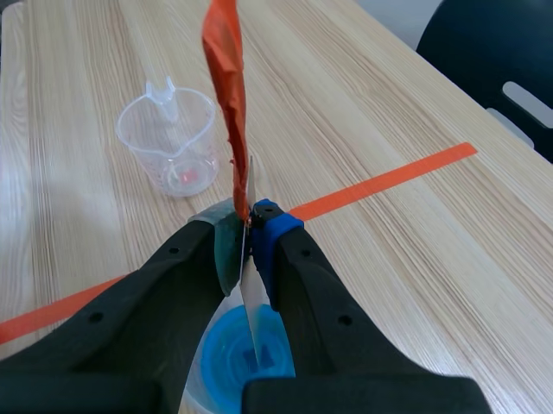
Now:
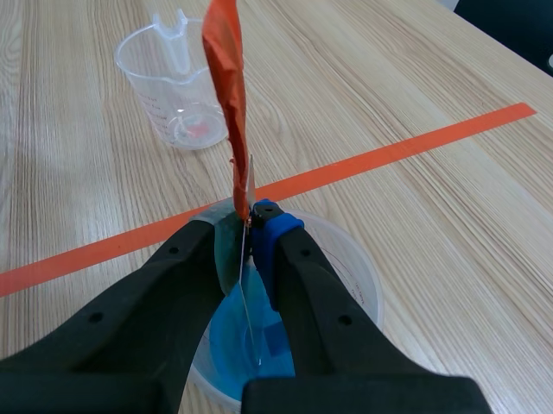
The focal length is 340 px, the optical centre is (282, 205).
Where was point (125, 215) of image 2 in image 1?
[129, 257]
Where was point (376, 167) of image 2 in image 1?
[338, 208]
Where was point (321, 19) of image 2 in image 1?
[296, 60]
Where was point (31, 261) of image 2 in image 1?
[54, 300]
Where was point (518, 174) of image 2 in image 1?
[456, 210]
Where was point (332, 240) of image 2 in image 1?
hidden
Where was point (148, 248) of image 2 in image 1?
hidden
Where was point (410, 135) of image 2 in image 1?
[369, 176]
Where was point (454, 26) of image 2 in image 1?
[413, 65]
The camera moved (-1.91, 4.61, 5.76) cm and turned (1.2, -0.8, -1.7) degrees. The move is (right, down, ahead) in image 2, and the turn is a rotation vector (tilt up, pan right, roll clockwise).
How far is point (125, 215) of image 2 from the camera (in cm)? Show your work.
Same point in image 1: (129, 257)
Lens distortion: small
Without the rotation = (129, 257) rotated by (-1.2, 0.8, 1.7) degrees = (133, 259)
Parallax in y = 259 − 215 = 44 px
Pixels from centre = 259 − 205 = 54 px
Depth = (focal length × move down − pixels from centre × move ahead) / parallax = (340 × 4.61 − 54 × 5.76) / 44 = (1567.4 − 311.04) / 44 = 1256.36 / 44 = 28.6 cm
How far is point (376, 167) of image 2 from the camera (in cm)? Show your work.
Same point in image 1: (338, 208)
Lens distortion: small
Without the rotation = (338, 208) rotated by (-1.2, 0.8, 1.7) degrees = (343, 217)
Parallax in y = 217 − 167 = 50 px
Pixels from centre = 217 − 205 = 12 px
Depth = (focal length × move down − pixels from centre × move ahead) / parallax = (340 × 4.61 − 12 × 5.76) / 50 = (1567.4 − 69.12) / 50 = 1498.28 / 50 = 30.0 cm
